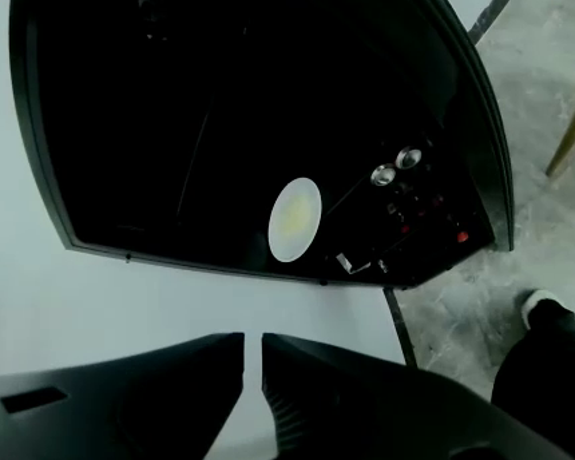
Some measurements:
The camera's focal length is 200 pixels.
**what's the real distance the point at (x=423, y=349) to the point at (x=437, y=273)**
Straight line: 28.9 cm.

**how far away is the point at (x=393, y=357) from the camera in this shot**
The point at (x=393, y=357) sits about 58.4 cm away.

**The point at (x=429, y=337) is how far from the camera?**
The point at (x=429, y=337) sits about 63.8 cm away.

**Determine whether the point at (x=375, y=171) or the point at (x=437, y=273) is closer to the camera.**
Closer: the point at (x=375, y=171)

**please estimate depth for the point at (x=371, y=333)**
Depth: 56.6 cm.

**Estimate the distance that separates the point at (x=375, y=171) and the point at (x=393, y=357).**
They're about 59.1 cm apart.

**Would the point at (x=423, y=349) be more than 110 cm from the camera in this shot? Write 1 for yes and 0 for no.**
0

